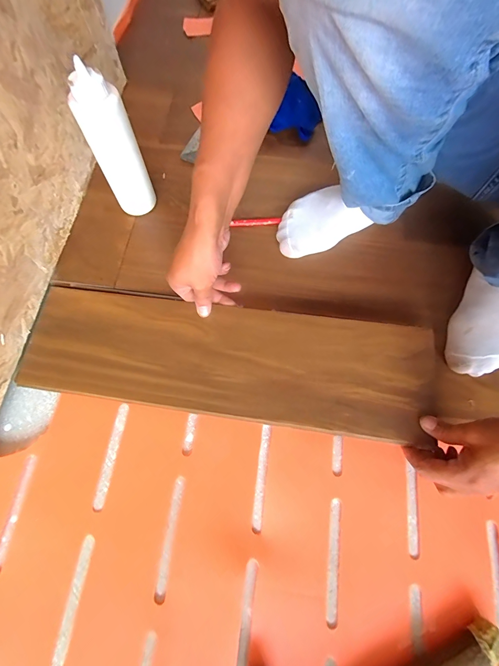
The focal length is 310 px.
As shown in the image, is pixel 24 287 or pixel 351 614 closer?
pixel 351 614

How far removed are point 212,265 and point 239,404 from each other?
0.182 m

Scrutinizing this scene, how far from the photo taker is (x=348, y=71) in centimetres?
20.6

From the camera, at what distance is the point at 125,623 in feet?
1.181

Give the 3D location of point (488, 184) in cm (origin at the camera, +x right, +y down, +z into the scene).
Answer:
(30.1, -18.7, 39.2)

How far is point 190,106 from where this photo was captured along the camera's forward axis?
1.991 feet

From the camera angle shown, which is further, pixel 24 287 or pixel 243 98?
pixel 24 287

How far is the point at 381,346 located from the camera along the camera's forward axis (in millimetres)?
422

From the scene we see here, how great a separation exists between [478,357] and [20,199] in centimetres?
66.4

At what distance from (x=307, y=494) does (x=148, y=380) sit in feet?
0.860

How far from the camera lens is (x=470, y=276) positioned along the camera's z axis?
0.486 metres

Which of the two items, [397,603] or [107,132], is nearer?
[397,603]

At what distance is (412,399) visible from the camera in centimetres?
39.5

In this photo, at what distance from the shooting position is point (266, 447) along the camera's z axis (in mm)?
431

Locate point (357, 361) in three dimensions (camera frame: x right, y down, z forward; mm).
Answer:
(146, 38, 419)

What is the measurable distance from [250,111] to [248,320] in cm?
25.1

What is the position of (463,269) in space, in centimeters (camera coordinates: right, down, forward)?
(34.8, -10.4, 50.6)

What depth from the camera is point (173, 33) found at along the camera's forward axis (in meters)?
0.694

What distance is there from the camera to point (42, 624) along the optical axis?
1.172 feet

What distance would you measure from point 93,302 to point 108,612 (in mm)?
396

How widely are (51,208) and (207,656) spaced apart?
24.26 inches
